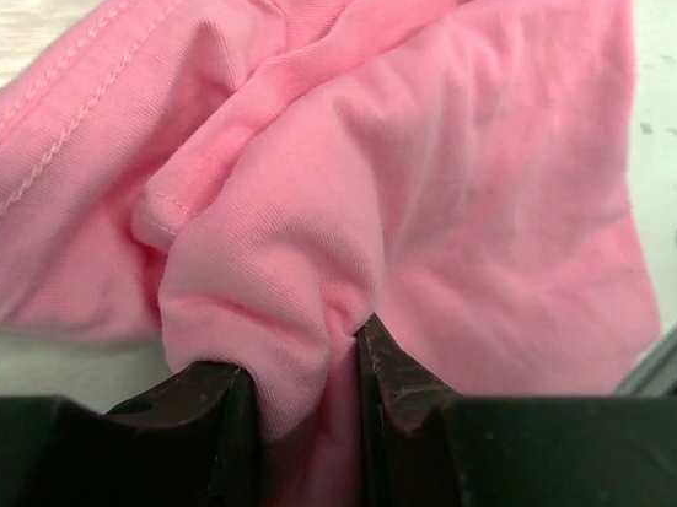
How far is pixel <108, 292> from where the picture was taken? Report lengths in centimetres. 11 centimetres
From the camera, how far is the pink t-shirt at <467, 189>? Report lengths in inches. 7 inches
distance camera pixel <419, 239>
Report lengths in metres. 0.16 metres
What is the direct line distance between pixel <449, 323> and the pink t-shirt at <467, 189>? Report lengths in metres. 0.05 metres
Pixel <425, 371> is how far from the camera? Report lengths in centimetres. 10 centimetres
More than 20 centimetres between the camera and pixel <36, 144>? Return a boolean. false
